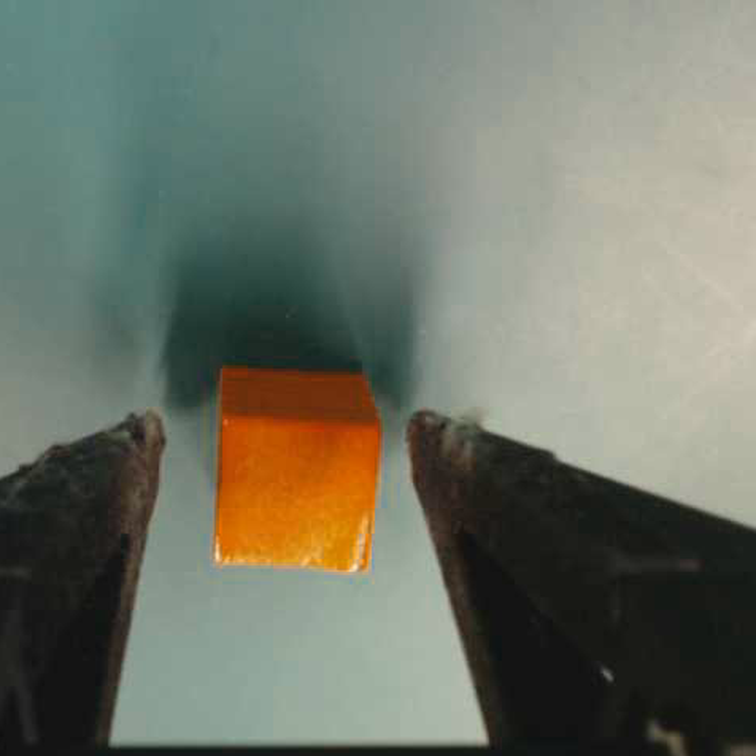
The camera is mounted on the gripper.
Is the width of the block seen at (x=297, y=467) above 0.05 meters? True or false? false
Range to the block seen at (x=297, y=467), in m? It's roughly 0.156 meters from the lens.
